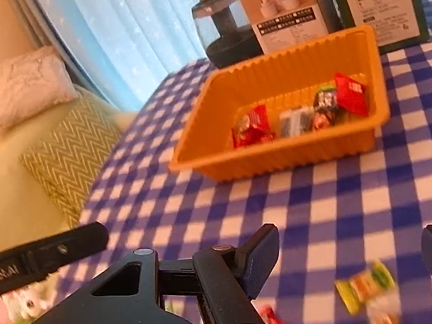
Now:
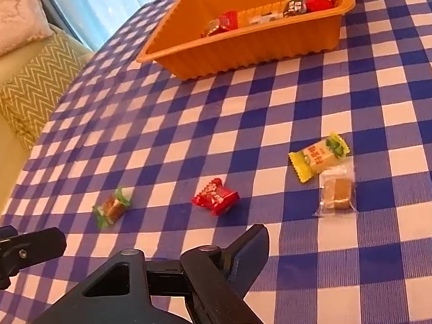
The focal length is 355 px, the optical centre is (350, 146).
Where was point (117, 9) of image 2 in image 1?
[142, 69]
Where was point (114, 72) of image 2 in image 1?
[146, 161]
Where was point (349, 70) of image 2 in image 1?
[388, 180]
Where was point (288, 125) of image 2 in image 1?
[332, 246]
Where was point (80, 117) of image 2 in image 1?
[117, 210]
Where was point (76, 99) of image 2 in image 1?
[110, 187]
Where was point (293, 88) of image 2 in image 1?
[332, 200]
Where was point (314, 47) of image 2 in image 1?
[349, 150]
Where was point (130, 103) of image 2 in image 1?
[167, 203]
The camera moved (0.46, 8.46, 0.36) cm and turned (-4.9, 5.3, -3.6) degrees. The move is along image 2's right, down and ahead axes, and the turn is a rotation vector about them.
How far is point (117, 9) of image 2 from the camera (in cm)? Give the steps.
In image 1: (142, 69)
Lens distortion: too large to triangulate
Depth ≈ 110.5 cm
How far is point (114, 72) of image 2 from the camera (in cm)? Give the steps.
In image 1: (146, 161)
Lens distortion: too large to triangulate
Depth ≈ 50.7 cm
